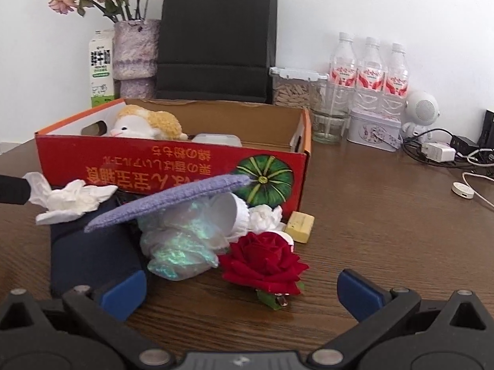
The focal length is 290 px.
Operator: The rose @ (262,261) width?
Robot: 5.3 cm.
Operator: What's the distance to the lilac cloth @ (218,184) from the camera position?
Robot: 16.0 cm.
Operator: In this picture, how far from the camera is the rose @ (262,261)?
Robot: 18.8 cm.
